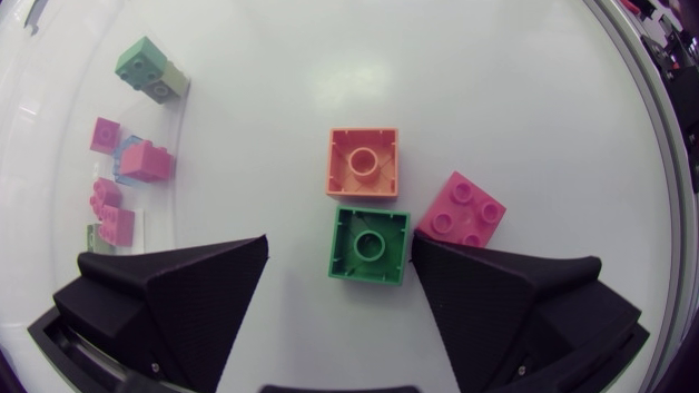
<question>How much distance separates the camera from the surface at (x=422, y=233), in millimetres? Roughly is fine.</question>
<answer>109 millimetres</answer>
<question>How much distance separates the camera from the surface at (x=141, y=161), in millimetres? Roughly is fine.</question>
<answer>123 millimetres</answer>
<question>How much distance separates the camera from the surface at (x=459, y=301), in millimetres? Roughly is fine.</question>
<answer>71 millimetres</answer>
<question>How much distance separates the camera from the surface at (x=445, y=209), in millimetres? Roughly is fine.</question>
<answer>105 millimetres</answer>
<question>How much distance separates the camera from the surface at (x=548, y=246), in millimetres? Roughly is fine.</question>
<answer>109 millimetres</answer>
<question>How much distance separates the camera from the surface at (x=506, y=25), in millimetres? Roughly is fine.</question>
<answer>132 millimetres</answer>
